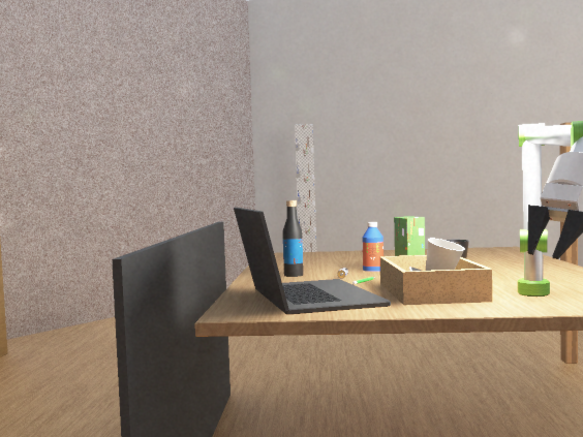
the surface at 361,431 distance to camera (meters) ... 2.15
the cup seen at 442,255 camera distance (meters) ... 1.40
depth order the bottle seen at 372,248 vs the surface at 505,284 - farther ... bottle seen at 372,248
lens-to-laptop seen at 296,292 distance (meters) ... 1.48
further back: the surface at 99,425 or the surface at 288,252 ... surface at 99,425
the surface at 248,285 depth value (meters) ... 1.69
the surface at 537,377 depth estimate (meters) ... 2.69
